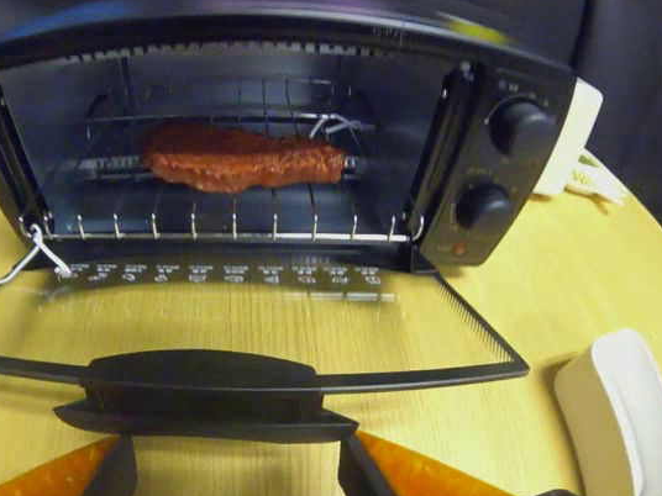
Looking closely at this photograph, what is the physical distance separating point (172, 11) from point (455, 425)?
0.288m

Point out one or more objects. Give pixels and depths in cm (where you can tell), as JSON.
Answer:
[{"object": "white oblong dish", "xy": [623, 423]}, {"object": "black toaster oven", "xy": [494, 177], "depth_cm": 23.6}, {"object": "wire rack", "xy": [224, 220]}]

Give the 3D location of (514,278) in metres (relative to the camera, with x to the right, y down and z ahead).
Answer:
(0.160, 0.026, 0.323)

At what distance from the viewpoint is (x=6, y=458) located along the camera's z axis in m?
0.143

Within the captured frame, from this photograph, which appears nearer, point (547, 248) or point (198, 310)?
point (198, 310)

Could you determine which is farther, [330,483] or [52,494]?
[330,483]

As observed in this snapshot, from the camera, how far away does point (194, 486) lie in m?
0.163

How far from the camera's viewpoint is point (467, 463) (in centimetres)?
19.5

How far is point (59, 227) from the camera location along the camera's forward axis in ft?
0.773

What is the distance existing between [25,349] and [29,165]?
141 millimetres

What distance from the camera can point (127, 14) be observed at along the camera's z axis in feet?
0.451

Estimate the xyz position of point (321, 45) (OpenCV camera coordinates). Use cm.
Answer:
(0.2, -10.4, 16.0)

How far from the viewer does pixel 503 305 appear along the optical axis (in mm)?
297

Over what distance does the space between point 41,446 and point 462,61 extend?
0.328 meters

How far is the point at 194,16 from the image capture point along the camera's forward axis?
0.462 ft

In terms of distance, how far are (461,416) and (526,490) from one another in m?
0.076

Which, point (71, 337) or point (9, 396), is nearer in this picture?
point (9, 396)

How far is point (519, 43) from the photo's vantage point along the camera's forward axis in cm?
18.0
